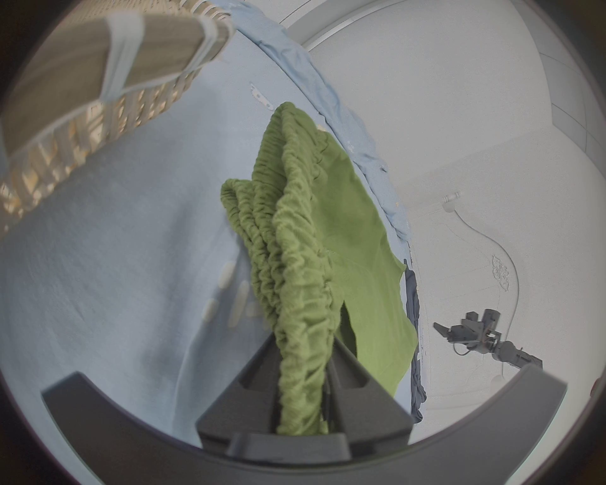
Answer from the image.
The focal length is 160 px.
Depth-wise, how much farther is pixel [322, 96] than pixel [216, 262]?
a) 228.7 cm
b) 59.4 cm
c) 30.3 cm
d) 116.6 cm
c

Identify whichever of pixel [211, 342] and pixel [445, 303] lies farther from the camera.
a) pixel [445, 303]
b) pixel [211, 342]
a

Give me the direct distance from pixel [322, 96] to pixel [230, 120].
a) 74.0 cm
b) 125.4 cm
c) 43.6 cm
c

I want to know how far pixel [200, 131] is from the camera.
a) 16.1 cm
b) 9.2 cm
b

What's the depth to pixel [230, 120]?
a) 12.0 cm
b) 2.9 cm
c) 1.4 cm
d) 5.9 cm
a

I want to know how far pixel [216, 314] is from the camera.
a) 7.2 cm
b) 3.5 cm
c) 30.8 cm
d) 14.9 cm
a

